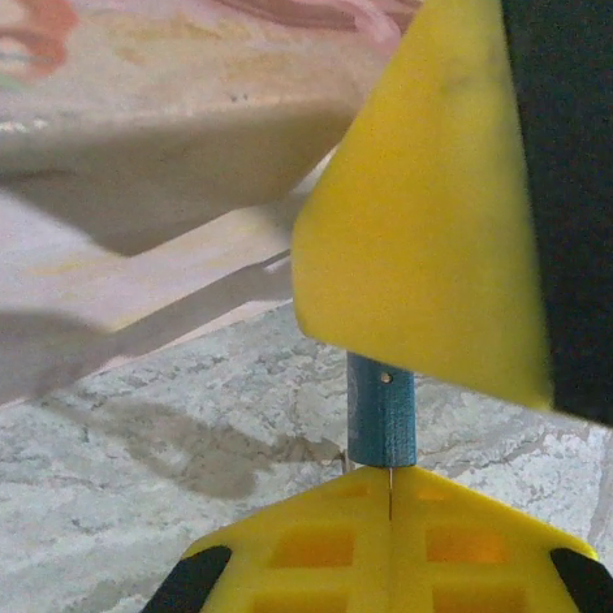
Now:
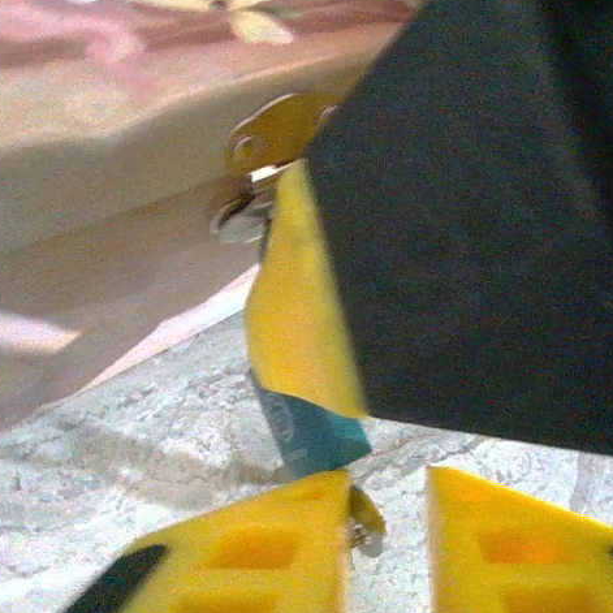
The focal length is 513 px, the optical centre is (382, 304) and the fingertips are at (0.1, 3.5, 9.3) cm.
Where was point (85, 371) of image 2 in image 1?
[159, 330]
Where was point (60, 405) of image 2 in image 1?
[133, 361]
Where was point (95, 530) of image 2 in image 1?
[159, 494]
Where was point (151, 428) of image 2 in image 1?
[220, 397]
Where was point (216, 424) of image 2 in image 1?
[282, 403]
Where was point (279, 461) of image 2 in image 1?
[340, 447]
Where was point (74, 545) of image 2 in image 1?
[138, 507]
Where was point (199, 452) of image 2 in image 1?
[264, 428]
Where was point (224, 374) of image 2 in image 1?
[293, 353]
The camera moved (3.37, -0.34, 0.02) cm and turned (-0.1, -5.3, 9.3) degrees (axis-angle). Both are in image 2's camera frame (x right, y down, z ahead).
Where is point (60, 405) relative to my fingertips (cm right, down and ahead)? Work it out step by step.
In image 1: (133, 361)
Lens distortion: small
With the camera's turn undone = (133, 361) rotated by (0.1, 5.3, -9.3) degrees = (201, 392)
Parallax in x = 201 − 60 = 141 px
Pixels from centre = 201 − 382 = -181 px
Depth = (focal length × move right − pixels from centre × move ahead) ÷ parallax = (513 × 3.37 − (-181) × 0.02) ÷ 141 = (1728.81 − (-3.62)) ÷ 141 = 1732.43 ÷ 141 = 12.3 cm
Right of the camera = (x − centre x) × depth ÷ focal length = (60 − 382) × 12.3 ÷ 513 = -7.7 cm
Down from the camera = (y − centre y) × depth ÷ focal length = (405 − 304) × 12.3 ÷ 513 = 2.4 cm
Offset = (right, down, depth) − fingertips = (-7.7, 2.4, 12.3) − (0.1, 3.5, 9.3) = (-7.8, -1.1, 3.0) cm
Would closing now pinch that exact spot? no
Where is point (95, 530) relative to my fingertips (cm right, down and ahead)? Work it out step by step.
In image 1: (159, 494)
Lens distortion: small
With the camera's turn undone = (159, 494) rotated by (0.1, 5.3, -9.3) degrees = (245, 516)
Parallax in x = 245 − 95 = 150 px
Pixels from centre = 245 − 382 = -137 px
Depth = (focal length × move right − pixels from centre × move ahead) ÷ parallax = (513 × 3.37 − (-137) × 0.02) ÷ 150 = (1728.81 − (-2.74)) ÷ 150 = 1731.55 ÷ 150 = 11.5 cm
Right of the camera = (x − centre x) × depth ÷ focal length = (95 − 382) × 11.5 ÷ 513 = -6.4 cm
Down from the camera = (y − centre y) × depth ÷ focal length = (530 − 304) × 11.5 ÷ 513 = 5.1 cm
Offset = (right, down, depth) − fingertips = (-6.4, 5.1, 11.5) − (0.1, 3.5, 9.3) = (-6.5, 1.6, 2.2) cm
Would closing now pinch that exact spot? no
